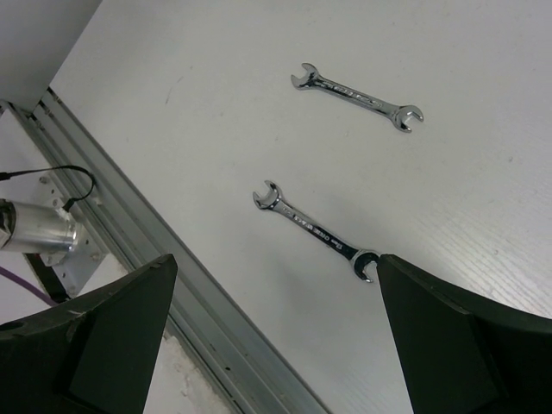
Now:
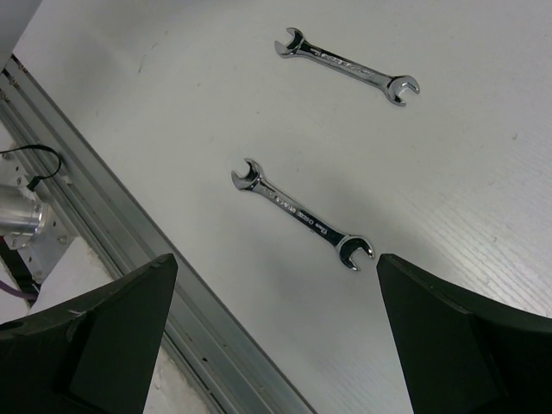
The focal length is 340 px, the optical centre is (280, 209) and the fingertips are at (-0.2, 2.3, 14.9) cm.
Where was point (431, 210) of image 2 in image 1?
[437, 227]
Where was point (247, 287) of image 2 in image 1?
[268, 300]
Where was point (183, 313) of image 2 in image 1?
[207, 325]
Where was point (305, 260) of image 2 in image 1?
[322, 273]
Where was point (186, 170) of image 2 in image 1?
[210, 191]
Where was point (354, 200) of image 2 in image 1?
[365, 218]
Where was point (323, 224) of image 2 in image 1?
[338, 240]
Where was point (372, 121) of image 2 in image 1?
[380, 146]
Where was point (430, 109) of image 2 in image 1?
[434, 135]
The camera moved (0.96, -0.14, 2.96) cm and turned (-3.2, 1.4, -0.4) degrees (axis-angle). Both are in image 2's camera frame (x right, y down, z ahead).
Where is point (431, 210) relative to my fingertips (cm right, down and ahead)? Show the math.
Same point in image 1: (437, 227)
Lens distortion: small
Without the rotation = (437, 227) rotated by (3.2, -1.4, 0.4) degrees = (427, 209)
Disparity in x = 427 - 431 = -4 px, too small to triangulate
Estimated depth ≈ 26.7 cm
Right of the camera = (x - centre x) · depth / focal length = (431 - 280) · 26.7 / 340 = 11.9 cm
Down from the camera = (y - centre y) · depth / focal length = (210 - 209) · 26.7 / 340 = 0.1 cm
From the fingertips = (right, down, depth) - fingertips = (11.9, 0.1, 26.7) - (-0.2, 2.3, 14.9) = (12.1, -2.2, 11.8) cm
Between the fingers? no
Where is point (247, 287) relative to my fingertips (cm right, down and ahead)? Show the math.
Same point in image 1: (268, 300)
Lens distortion: small
Without the rotation = (268, 300) rotated by (3.2, -1.4, 0.4) degrees = (259, 280)
Disparity in x = 259 - 247 = 12 px
Pixels from centre = 259 - 280 = -21 px
Depth = (focal length · move right - pixels from centre · move ahead) / disparity = (340 · 0.96 - (-21) · 2.96) / 12 = (326.4 - (-62.16)) / 12 = 388.56 / 12 = 32.4 cm
Right of the camera = (x - centre x) · depth / focal length = (247 - 280) · 32.4 / 340 = -3.1 cm
Down from the camera = (y - centre y) · depth / focal length = (287 - 209) · 32.4 / 340 = 7.4 cm
From the fingertips = (right, down, depth) - fingertips = (-3.1, 7.4, 32.4) - (-0.2, 2.3, 14.9) = (-2.9, 5.1, 17.5) cm
Between the fingers? no
